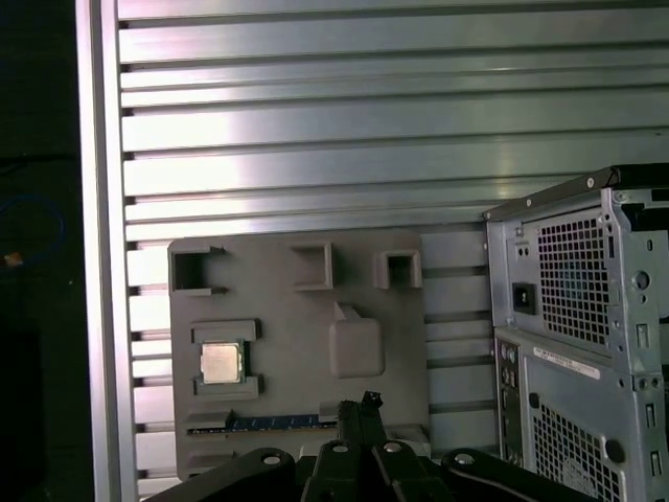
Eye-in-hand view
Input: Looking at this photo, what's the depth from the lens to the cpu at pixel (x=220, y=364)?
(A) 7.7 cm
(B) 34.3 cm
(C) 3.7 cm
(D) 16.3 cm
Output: B
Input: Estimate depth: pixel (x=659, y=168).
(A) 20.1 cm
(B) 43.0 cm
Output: A
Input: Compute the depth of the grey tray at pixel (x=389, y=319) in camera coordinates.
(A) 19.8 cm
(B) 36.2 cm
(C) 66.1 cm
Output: B
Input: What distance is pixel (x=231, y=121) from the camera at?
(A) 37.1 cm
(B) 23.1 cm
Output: A
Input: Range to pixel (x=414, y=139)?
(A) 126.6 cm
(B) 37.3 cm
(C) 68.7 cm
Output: B
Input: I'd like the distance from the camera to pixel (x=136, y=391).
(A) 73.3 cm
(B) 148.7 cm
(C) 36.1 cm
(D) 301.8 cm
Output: C
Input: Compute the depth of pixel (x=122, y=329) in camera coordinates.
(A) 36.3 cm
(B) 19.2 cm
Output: A
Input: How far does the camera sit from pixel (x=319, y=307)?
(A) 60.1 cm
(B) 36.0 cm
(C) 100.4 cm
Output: B
